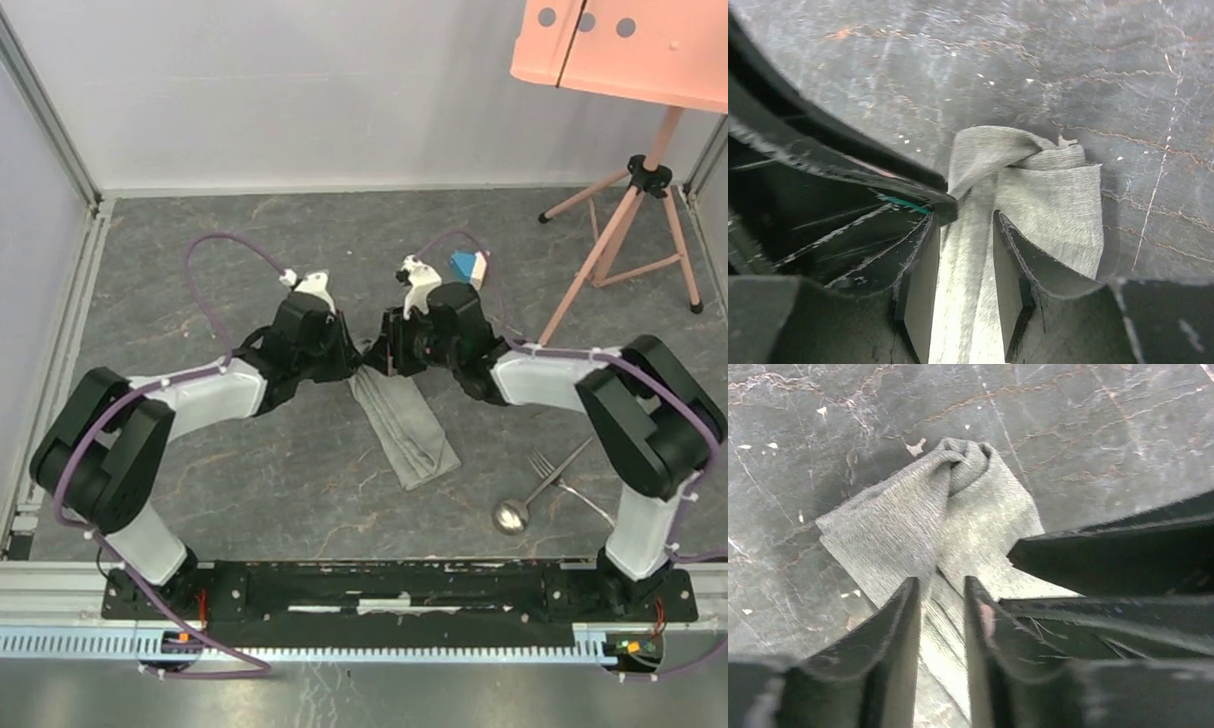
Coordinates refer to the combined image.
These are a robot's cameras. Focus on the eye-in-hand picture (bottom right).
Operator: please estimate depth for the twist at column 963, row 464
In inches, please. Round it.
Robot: 7 inches from the camera.
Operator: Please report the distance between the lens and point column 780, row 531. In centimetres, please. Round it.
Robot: Approximately 16 centimetres.
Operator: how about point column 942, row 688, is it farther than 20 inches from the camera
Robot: nope
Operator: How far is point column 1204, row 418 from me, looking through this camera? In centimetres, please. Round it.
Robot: About 30 centimetres.
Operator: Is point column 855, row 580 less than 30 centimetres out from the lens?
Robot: yep
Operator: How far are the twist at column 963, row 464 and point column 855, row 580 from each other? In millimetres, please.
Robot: roughly 70 millimetres
